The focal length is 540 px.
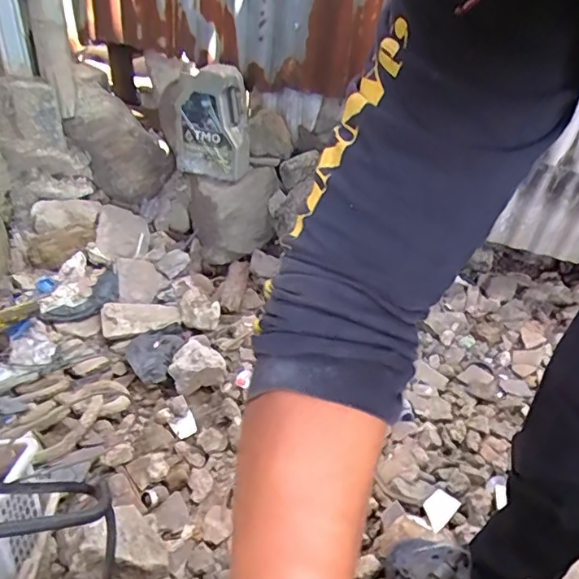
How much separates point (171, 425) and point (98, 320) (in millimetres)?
374

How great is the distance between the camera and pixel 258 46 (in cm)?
151.2

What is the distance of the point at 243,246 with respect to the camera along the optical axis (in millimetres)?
1704

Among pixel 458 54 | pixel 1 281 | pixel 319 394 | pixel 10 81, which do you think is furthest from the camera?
pixel 1 281

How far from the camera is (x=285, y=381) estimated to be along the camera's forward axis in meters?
0.257

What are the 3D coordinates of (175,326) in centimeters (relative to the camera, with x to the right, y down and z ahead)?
(-30.3, 9.8, 142.7)

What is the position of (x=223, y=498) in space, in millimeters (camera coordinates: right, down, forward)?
(-130, 412, 1060)

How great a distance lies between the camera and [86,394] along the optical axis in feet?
3.983

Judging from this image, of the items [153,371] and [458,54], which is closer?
[458,54]

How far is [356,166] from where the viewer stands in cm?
25.3

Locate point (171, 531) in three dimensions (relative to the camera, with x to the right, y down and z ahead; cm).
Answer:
(-22.0, 45.2, 100.7)

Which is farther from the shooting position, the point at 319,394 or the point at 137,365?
the point at 137,365

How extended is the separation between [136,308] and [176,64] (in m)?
0.708

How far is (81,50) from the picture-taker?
4.983 feet

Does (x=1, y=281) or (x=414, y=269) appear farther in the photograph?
(x=1, y=281)

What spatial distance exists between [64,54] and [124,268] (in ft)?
1.891

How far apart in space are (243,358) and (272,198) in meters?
0.561

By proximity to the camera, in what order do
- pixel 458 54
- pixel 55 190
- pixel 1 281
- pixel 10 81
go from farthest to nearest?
pixel 55 190 → pixel 1 281 → pixel 10 81 → pixel 458 54

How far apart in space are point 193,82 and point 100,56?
493 millimetres

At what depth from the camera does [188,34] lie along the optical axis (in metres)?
1.510

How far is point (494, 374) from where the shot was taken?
135.1 centimetres

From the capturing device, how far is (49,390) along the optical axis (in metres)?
1.198

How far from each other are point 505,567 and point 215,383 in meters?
0.737
